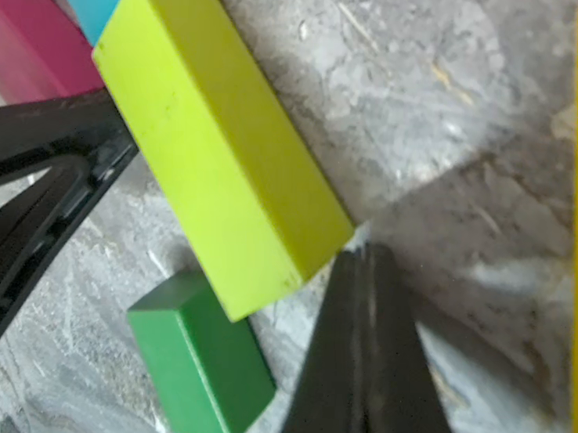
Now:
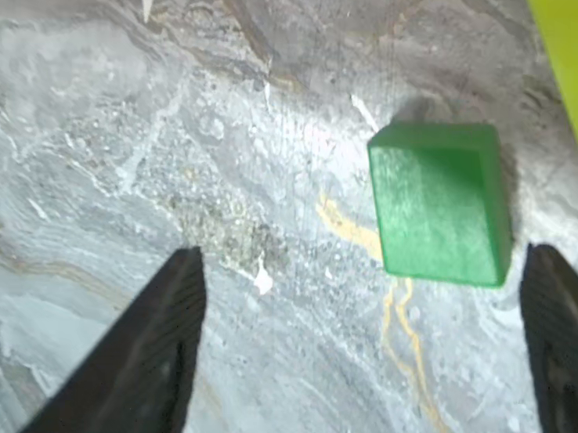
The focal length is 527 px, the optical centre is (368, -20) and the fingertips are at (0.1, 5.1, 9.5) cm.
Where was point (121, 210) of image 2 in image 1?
[75, 367]
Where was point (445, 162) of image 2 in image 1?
[188, 316]
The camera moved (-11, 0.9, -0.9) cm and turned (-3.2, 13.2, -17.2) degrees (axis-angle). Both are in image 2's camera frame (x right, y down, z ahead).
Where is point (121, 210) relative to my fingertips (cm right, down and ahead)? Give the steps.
Same point in image 1: (75, 367)
Lens distortion: small
With the camera's turn undone = (75, 367) rotated by (3.2, -13.2, 17.2) degrees = (-218, 258)
Disparity in x = -218 - 121 = -339 px
Pixels from centre = -218 - 368 = -586 px
Depth = (focal length · move right - pixels from centre · move ahead) / disparity = (527 · (-11) - (-586) · (-0.9)) / (-339) = (-5797 - 527.4) / (-339) = -6324.4 / (-339) = 18.7 cm
Right of the camera ≈ -8.8 cm
Down from the camera ≈ 7.6 cm
Offset = (right, down, depth) - fingertips = (-8.8, 7.6, 18.7) - (0.1, 5.1, 9.5) = (-8.9, 2.5, 9.2) cm
Is that point where the fingertips would close? no
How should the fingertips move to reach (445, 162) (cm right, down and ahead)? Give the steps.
Same point in image 1: (188, 316)
Lens distortion: small
With the camera's turn undone = (188, 316) rotated by (3.2, -13.2, 17.2) degrees = (-54, 225)
Disparity in x = -54 - 445 = -499 px
Pixels from centre = -54 - 368 = -422 px
Depth = (focal length · move right - pixels from centre · move ahead) / disparity = (527 · (-11) - (-422) · (-0.9)) / (-499) = (-5797 - 379.8) / (-499) = -6176.8 / (-499) = 12.4 cm
Right of the camera ≈ 1.8 cm
Down from the camera ≈ 4.0 cm
Offset = (right, down, depth) - fingertips = (1.8, 4.0, 12.4) - (0.1, 5.1, 9.5) = (1.7, -1.1, 2.9) cm
Is that point where the fingertips would close? no
